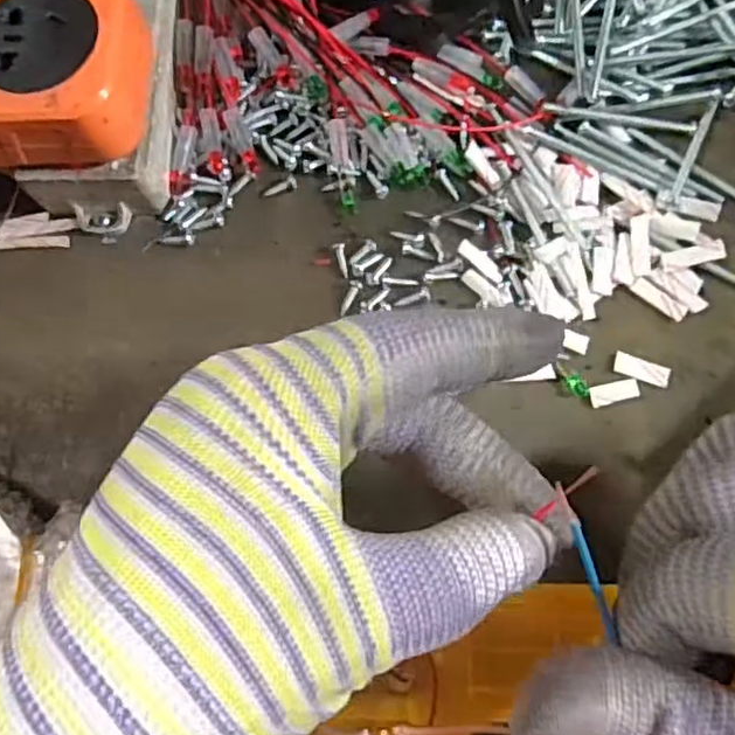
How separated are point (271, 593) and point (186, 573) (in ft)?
0.054

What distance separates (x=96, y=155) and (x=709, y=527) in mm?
218

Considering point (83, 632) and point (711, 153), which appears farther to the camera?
point (711, 153)

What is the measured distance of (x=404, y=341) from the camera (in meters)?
0.163

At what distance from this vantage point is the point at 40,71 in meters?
0.223

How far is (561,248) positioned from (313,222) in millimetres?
96

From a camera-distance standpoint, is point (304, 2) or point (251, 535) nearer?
point (251, 535)

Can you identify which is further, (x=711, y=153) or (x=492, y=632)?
(x=711, y=153)

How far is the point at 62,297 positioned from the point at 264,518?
0.181m

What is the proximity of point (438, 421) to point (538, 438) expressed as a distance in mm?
92

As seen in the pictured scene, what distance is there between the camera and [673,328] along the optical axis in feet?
0.880

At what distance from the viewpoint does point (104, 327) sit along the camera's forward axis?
27.3 centimetres

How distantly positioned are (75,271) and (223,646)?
0.197m

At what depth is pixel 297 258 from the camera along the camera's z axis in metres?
0.279

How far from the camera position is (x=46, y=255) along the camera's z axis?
283 millimetres

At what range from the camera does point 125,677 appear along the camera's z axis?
0.128 m

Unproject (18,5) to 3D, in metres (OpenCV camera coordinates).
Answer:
(-0.118, -0.122, 0.230)

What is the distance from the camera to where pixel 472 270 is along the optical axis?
0.273m

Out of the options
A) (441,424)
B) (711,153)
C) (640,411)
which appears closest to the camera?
(441,424)

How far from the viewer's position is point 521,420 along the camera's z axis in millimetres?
263

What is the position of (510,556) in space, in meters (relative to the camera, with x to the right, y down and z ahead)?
(0.032, 0.042, 0.163)

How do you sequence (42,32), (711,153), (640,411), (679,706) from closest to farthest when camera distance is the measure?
(679,706)
(42,32)
(640,411)
(711,153)

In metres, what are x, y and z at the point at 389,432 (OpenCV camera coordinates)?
(0.005, 0.016, 0.179)
